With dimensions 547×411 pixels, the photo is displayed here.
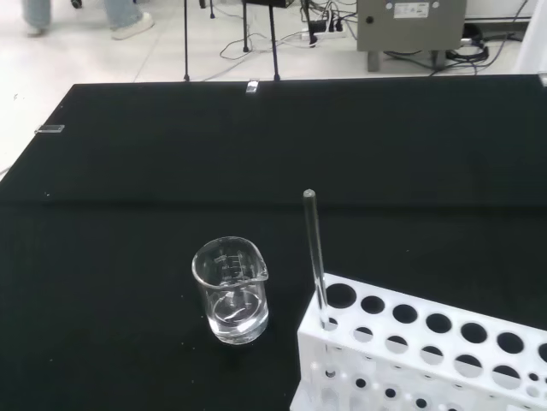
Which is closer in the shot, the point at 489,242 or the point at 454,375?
the point at 454,375

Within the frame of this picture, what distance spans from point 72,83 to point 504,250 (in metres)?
2.41

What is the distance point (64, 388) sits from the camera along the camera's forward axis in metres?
0.53

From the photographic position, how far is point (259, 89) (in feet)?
3.06

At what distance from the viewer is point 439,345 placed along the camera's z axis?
431 mm

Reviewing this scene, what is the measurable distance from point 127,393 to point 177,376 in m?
0.05

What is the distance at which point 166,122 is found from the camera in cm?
87.3

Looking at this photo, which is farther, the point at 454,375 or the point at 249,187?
the point at 249,187

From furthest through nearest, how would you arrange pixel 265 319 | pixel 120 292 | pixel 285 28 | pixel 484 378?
pixel 285 28 > pixel 120 292 > pixel 265 319 > pixel 484 378

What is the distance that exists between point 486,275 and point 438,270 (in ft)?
0.17

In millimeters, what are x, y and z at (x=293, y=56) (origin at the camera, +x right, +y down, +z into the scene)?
(89, -768, 2674)

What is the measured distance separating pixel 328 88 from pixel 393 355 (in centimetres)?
58.6

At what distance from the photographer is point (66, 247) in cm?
67.4

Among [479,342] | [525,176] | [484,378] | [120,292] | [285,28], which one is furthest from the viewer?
[285,28]

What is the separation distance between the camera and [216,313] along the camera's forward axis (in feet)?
1.71

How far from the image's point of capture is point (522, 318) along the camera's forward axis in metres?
0.55

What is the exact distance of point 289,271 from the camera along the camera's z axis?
61.7cm

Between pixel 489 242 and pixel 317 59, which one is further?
pixel 317 59

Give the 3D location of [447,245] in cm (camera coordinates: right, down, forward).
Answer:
(20.5, 4.7, 62.8)

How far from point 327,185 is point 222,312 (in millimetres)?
275

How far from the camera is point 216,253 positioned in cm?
53.5

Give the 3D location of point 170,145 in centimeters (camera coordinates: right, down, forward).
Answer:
(-16.6, -9.5, 82.4)

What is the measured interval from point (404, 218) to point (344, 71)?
197.9 centimetres
